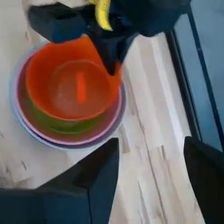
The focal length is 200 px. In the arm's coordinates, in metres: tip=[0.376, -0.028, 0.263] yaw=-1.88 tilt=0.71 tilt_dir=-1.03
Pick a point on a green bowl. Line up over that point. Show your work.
Green bowl: pixel (71, 125)
Where the gripper would land: (72, 143)
Offset right in the picture ≈ -0.001 m
Offset up in the picture ≈ 0.025 m
Picture right, in the arm's axes = (cos(yaw), sin(yaw)) = (cos(-1.88), sin(-1.88)) = (-0.304, -0.953)
Picture up, in the arm's axes = (-sin(yaw), cos(yaw)) = (0.953, -0.304)
Move = offset right × picture right + offset up × picture up = -0.001 × (-0.304, -0.953) + 0.025 × (0.953, -0.304) = (0.024, -0.007) m
New position = tip + move = (0.376, -0.028) + (0.024, -0.007) = (0.400, -0.035) m
Distance to move = √(0.024² + (-0.007)²) = 0.025 m
Lined up before moving (within 0.02 m)? 0.025 ≥ 0.02, so no
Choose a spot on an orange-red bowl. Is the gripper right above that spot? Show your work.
Orange-red bowl: pixel (69, 87)
Where the gripper would land: (72, 143)
Offset right in the picture ≈ -0.007 m
Offset up in the picture ≈ 0.082 m
Picture right, in the arm's axes = (cos(yaw), sin(yaw)) = (cos(-1.88), sin(-1.88)) = (-0.304, -0.953)
Picture up, in the arm's axes = (-sin(yaw), cos(yaw)) = (0.953, -0.304)
Move = offset right × picture right + offset up × picture up = -0.007 × (-0.304, -0.953) + 0.082 × (0.953, -0.304) = (0.080, -0.018) m
New position = tip + move = (0.376, -0.028) + (0.080, -0.018) = (0.456, -0.046) m
Distance to move = √(0.080² + (-0.018)²) = 0.082 m
Lined up (within 0.02 m)? 0.082 ≥ 0.02, so no
